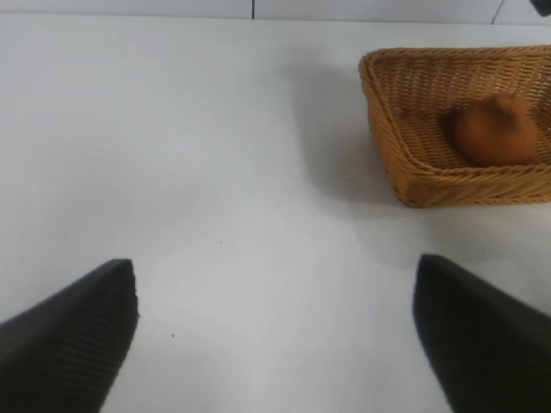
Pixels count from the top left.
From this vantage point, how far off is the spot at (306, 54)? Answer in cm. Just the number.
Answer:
63.4
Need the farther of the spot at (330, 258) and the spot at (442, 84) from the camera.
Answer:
spot at (442, 84)
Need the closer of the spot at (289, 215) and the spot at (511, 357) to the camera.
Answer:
spot at (511, 357)
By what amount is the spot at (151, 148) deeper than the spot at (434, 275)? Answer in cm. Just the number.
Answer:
38.2
